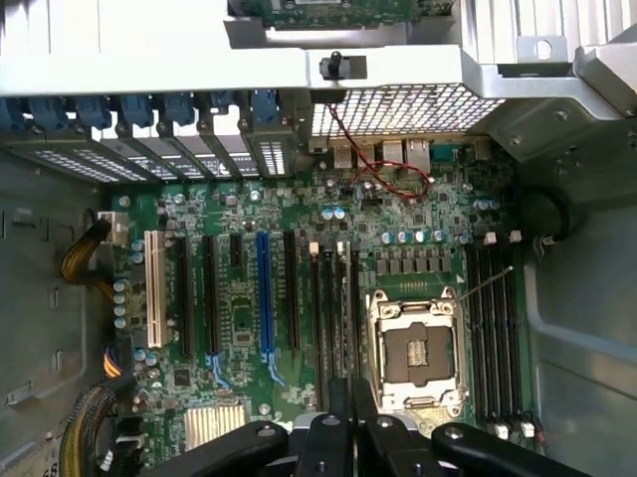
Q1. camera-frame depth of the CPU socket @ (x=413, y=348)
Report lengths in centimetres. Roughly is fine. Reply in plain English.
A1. Maybe 31 cm.

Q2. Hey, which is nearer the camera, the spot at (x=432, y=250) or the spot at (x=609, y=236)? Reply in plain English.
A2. The spot at (x=609, y=236) is nearer the lens.

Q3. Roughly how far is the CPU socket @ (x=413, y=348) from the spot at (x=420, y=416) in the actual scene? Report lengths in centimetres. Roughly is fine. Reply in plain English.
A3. Somewhere around 5 cm.

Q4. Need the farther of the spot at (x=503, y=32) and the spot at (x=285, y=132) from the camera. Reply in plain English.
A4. It's the spot at (x=503, y=32).

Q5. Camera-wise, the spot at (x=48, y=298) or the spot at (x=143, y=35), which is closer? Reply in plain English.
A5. Pretty sure it's the spot at (x=48, y=298).

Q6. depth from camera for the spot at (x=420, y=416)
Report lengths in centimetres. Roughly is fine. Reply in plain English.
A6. Maybe 30 cm.

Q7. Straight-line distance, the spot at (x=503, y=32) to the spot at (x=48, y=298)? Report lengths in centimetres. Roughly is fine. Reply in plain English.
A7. My estimate is 41 cm.

